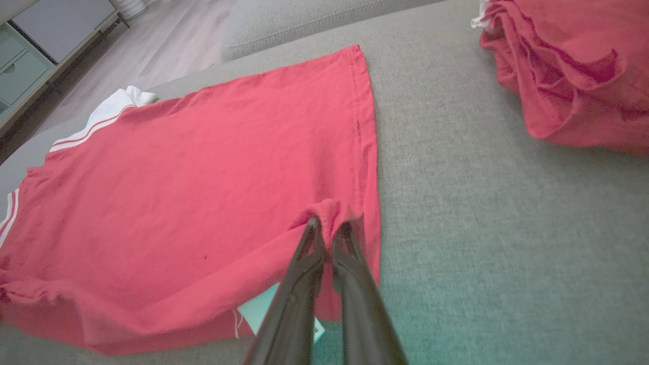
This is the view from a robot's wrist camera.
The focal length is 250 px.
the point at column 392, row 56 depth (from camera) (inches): 9.1
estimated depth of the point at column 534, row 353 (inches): 4.3
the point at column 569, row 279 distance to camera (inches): 4.6
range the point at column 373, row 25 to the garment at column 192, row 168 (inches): 10.2
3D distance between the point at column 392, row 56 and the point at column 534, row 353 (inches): 9.5
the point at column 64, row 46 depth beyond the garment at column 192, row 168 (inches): 58.5
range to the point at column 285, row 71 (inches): 9.9
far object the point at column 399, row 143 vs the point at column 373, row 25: point at column 373, row 25
